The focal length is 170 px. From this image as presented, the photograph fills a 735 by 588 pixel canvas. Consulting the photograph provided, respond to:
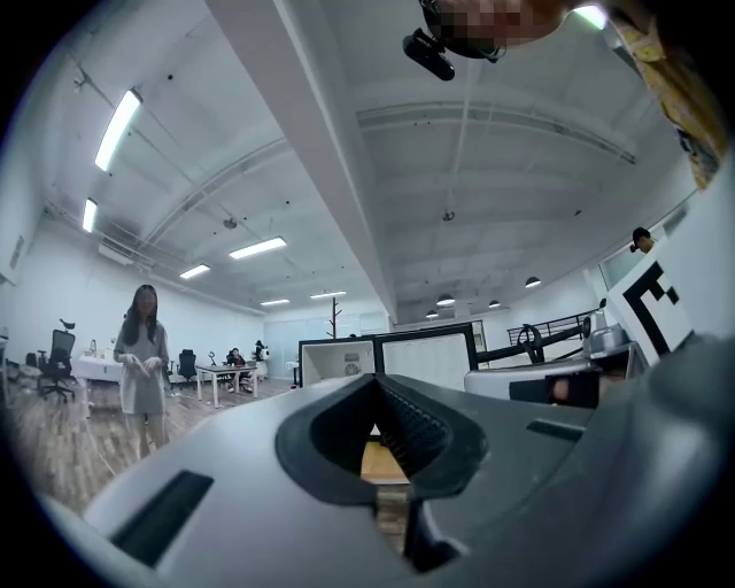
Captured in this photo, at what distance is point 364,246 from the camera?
1.73 meters

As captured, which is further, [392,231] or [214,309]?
[214,309]

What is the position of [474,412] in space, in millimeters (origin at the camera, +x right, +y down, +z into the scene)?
(40, 46, 52)

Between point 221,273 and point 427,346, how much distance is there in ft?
19.97

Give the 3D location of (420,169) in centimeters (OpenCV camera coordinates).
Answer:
(75.5, -182.2, 221.1)

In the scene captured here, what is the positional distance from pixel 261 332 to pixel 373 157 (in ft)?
20.81

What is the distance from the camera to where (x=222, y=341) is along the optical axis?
4264 millimetres

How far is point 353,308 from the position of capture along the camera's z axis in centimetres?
582.0

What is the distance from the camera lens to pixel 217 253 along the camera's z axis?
3.51 meters

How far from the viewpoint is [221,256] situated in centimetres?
367.3

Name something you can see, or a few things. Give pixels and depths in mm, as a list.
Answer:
- fridge (339, 361): 940 mm

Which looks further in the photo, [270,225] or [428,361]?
[270,225]

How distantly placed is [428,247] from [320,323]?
4.08 m

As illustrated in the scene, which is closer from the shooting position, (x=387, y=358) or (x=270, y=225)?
(x=387, y=358)

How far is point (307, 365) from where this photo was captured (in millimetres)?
804

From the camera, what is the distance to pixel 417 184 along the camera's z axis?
2464mm

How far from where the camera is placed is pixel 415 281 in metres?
5.41

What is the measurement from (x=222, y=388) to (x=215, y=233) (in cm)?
385.3
